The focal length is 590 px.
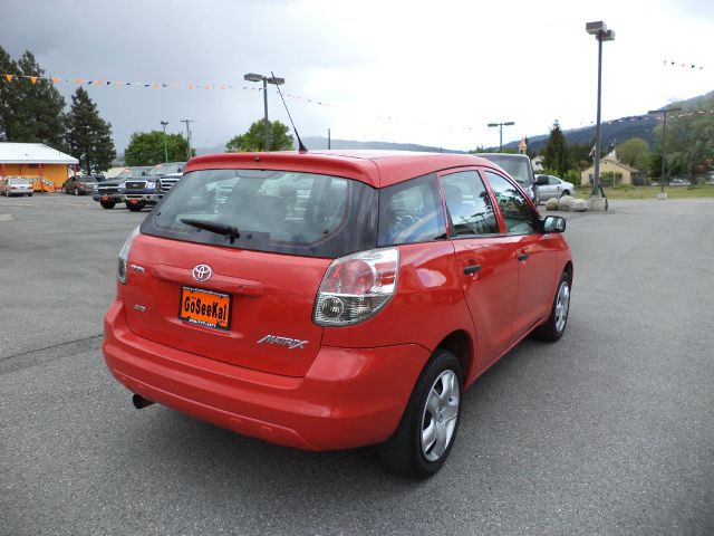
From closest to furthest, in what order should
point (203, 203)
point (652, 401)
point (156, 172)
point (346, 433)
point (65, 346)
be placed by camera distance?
point (346, 433), point (203, 203), point (652, 401), point (65, 346), point (156, 172)

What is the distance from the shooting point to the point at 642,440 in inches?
132

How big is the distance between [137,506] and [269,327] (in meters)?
1.05

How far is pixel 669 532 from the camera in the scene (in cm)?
252

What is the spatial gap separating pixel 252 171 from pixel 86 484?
5.71 ft

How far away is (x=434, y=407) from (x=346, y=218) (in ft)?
3.51

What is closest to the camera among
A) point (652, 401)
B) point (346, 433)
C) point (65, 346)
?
point (346, 433)

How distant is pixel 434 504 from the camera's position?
2738 millimetres

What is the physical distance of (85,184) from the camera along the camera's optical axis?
4609 centimetres

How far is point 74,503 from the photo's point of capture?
8.91 ft

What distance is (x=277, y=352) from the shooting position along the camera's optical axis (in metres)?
2.57

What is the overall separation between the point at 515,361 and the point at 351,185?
2.63 m

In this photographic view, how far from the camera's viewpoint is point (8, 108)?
7688cm

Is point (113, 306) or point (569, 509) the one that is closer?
point (569, 509)

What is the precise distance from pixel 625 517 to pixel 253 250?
204 cm

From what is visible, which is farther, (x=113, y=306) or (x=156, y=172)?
(x=156, y=172)

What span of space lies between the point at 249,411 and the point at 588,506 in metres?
1.61

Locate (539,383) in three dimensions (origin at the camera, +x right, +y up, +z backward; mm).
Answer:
(1313, -831, -4238)

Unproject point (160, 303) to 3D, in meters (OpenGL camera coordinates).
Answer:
(-0.97, -0.17, -2.89)

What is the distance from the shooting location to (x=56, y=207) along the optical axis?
28.2 metres

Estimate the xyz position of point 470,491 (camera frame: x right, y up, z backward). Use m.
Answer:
(0.55, -1.08, -2.84)

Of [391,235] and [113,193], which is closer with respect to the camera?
[391,235]

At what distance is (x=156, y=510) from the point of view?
2664 mm
